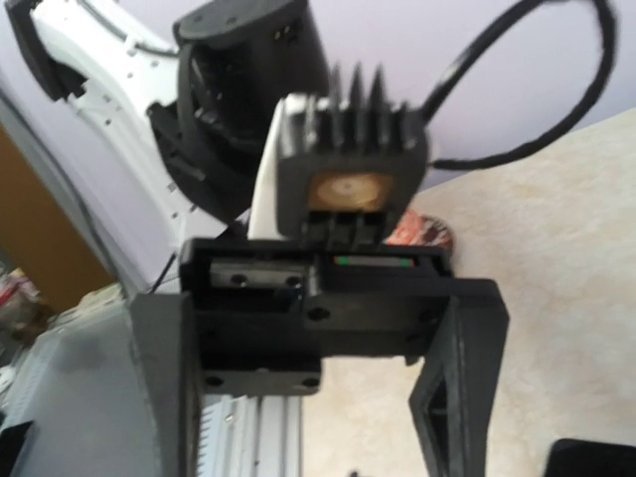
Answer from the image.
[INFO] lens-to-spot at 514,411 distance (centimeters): 37.8
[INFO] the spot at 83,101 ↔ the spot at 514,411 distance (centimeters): 45.7
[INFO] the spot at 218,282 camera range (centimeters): 17.6
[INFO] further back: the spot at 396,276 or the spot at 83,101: spot at 83,101
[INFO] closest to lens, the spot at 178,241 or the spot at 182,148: spot at 182,148
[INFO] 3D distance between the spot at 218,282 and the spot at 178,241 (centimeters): 32.4
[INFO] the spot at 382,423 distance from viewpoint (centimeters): 42.6
